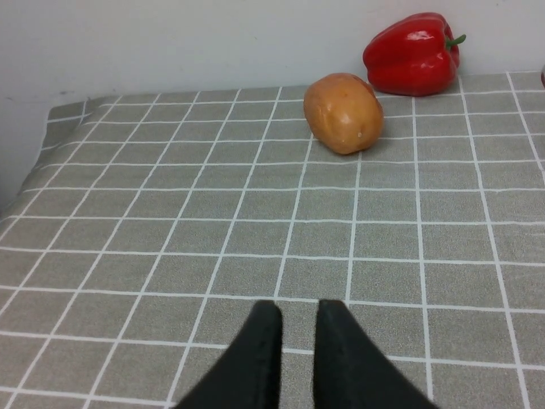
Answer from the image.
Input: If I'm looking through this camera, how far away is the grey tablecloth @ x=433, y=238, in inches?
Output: Approximately 13.8 inches
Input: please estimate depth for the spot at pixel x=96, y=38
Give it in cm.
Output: Approximately 57.5 centimeters
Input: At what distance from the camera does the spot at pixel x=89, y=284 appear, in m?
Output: Approximately 0.360 meters
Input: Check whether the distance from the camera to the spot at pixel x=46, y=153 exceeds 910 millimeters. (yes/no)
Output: No
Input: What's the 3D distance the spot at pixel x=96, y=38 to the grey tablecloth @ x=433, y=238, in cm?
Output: Approximately 43.0 centimeters
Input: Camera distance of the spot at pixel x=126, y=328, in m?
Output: Approximately 0.325 meters
